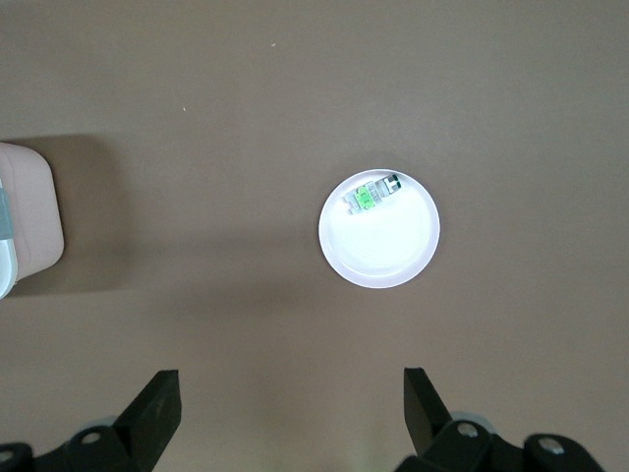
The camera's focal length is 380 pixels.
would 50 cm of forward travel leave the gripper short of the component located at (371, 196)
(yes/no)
no
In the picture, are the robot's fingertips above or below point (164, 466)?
Above.
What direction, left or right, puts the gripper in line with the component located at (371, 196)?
Right.
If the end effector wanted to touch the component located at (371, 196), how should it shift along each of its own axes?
Right: 9.7 cm, up: 7.4 cm, forward: 41.1 cm.
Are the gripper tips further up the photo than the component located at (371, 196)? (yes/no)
No.
